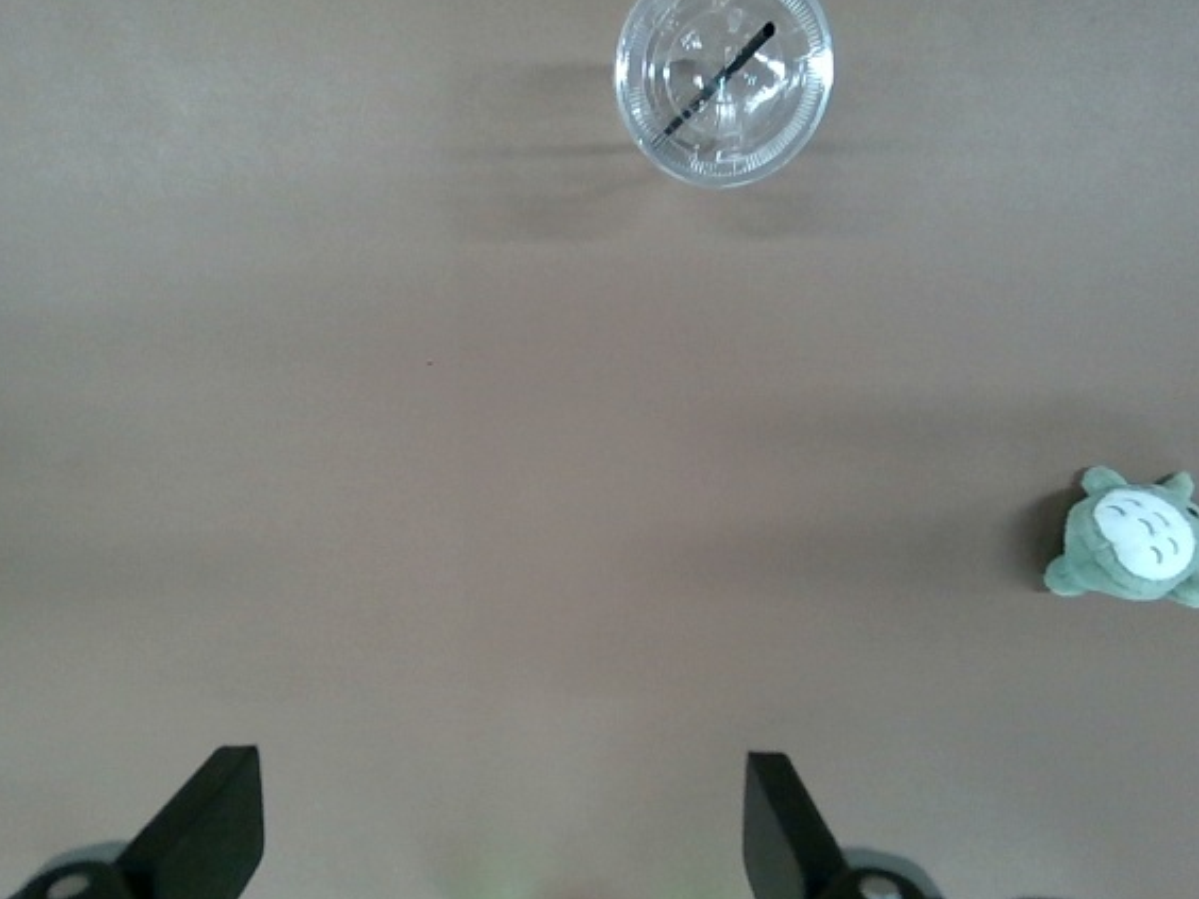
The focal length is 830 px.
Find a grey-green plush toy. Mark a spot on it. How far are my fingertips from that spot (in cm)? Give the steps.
Where the fingertips would meet: pixel (512, 772), depth ≈ 16.4 cm
Grey-green plush toy: pixel (1140, 543), depth ≈ 52.1 cm
Ahead = object depth - fingertip depth = 52.1 - 16.4 = 35.7 cm
Right of the fingertips ≈ 37.7 cm
Down from the fingertips ≈ -1.5 cm
Total distance = √(ahead² + right² + down²) = √(35.7² + 37.7² + (-1.5)²) = 51.9 cm
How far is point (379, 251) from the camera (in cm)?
52.4
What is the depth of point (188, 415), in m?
0.552
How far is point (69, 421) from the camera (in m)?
0.554
